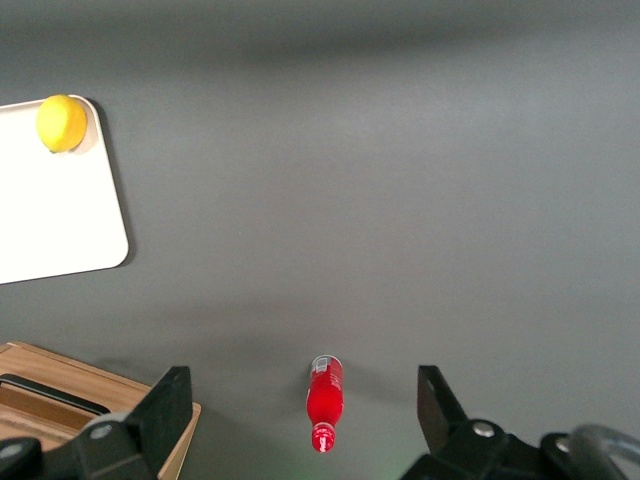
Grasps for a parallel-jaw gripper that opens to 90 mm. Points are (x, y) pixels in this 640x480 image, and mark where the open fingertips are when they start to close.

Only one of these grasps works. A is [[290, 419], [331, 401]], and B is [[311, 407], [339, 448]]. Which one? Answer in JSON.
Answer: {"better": "B", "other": "misses"}

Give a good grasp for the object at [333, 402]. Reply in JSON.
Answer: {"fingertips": [[305, 408], [348, 442]]}

